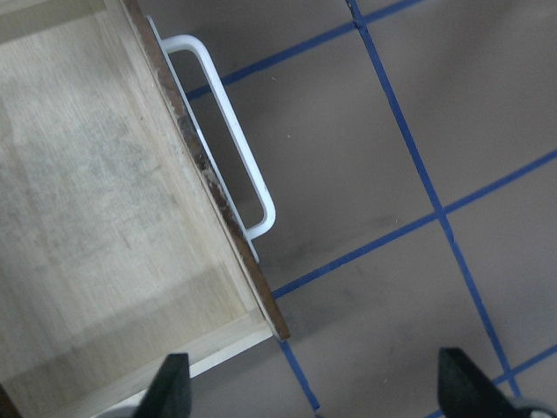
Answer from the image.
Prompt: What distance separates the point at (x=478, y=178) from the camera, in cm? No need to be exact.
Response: around 49 cm

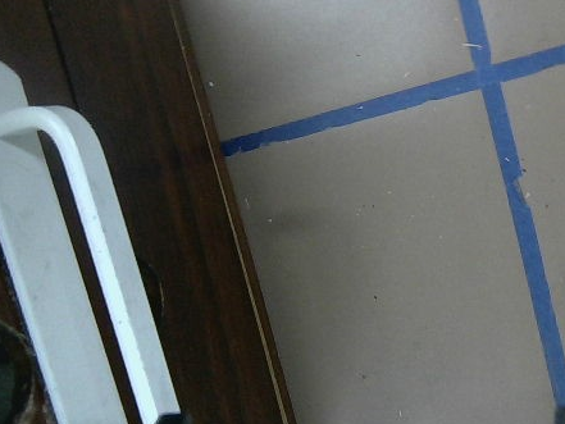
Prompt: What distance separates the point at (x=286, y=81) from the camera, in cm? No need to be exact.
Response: around 34 cm

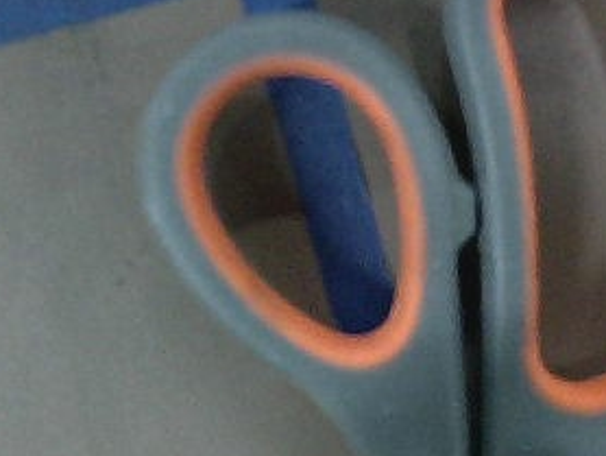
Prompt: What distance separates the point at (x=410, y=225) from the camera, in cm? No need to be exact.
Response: around 14 cm

